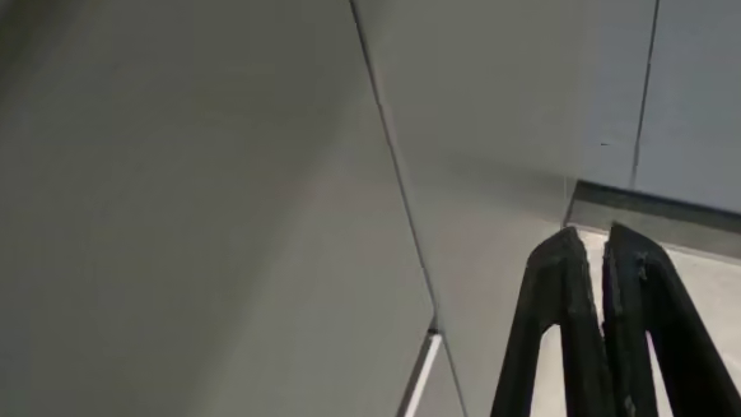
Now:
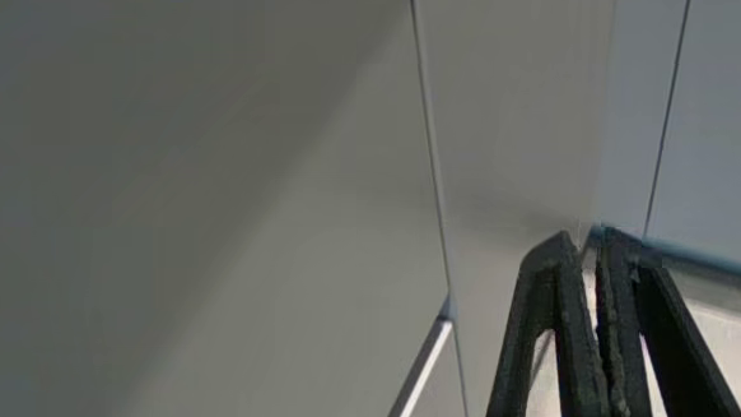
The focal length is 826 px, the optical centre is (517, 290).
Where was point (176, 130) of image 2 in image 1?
[125, 301]
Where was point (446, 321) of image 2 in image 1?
[436, 334]
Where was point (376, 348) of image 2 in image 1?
[364, 397]
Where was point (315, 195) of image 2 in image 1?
[283, 291]
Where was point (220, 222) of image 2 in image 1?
[186, 362]
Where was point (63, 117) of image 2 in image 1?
out of view
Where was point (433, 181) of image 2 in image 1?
[407, 218]
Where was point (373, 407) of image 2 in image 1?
out of view
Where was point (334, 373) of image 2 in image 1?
out of view
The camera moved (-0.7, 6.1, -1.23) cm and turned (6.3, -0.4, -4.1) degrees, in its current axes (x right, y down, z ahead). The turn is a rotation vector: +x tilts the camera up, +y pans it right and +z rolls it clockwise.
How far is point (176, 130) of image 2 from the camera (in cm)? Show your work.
In image 1: (125, 301)
Lens distortion: small
Without the rotation = (125, 301) rotated by (-6.3, 0.4, 4.1) degrees = (127, 364)
Parallax in y = 364 - 130 = 234 px
Pixels from centre = 364 - 290 = 74 px
Depth = (focal length * move down - pixels from centre * move ahead) / parallax = (826 * 6.1 - 74 * (-1.23)) / 234 = (5038.6 - (-91.02)) / 234 = 5129.62 / 234 = 21.9 cm
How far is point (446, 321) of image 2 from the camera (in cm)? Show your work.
In image 1: (436, 334)
Lens distortion: small
Without the rotation = (436, 334) rotated by (-6.3, 0.4, 4.1) degrees = (435, 420)
Parallax in y = 420 - 321 = 99 px
Pixels from centre = 420 - 290 = 130 px
Depth = (focal length * move down - pixels from centre * move ahead) / parallax = (826 * 6.1 - 130 * (-1.23)) / 99 = (5038.6 - (-159.9)) / 99 = 5198.5 / 99 = 52.5 cm
